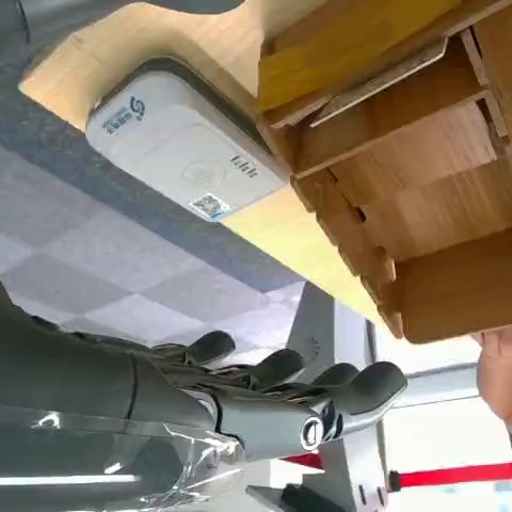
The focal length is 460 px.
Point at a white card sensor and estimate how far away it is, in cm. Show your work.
Position in the image: (187, 145)
Edge pixels: (116, 86), (255, 200)
Size in the image = sqrt((255 - 116)^2 + (200 - 86)^2) = 180 px
Physical size: about 12.0 cm
Depth = focal length * physical size / size in the image = 460 * 12.0 / 180 = 30.7 cm
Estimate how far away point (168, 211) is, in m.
1.729
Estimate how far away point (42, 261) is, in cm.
207.1
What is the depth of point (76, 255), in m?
2.018
